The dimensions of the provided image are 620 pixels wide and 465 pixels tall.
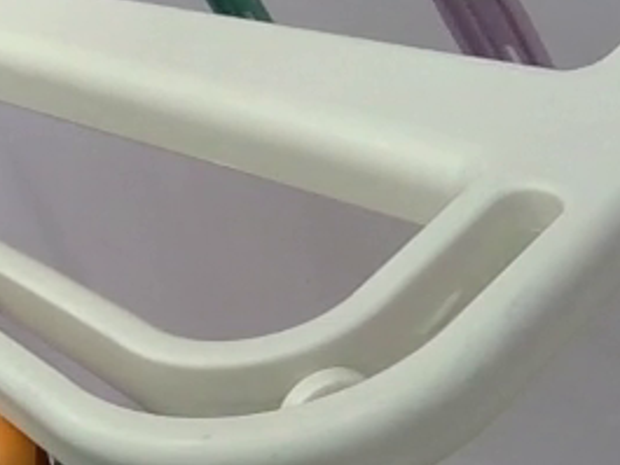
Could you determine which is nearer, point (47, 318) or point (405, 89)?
point (47, 318)

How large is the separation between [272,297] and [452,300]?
50.6 cm

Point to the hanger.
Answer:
(186, 78)

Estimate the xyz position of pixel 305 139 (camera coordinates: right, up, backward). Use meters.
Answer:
(-0.001, 0.013, -0.153)

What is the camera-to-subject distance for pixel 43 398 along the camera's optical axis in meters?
0.114

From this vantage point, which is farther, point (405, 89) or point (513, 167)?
point (405, 89)

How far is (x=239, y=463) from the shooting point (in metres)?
0.104

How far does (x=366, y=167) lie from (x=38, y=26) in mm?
85

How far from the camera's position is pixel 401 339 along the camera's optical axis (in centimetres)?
11.8

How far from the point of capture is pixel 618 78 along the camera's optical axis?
0.146 metres

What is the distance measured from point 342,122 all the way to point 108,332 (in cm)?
4.8

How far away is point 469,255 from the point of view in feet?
0.410

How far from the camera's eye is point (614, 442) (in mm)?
597

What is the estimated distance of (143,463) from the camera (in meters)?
0.106

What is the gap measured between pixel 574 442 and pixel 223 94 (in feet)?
1.605

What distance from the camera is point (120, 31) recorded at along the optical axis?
0.626ft

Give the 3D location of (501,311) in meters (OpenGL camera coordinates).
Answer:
(0.019, -0.009, -0.114)
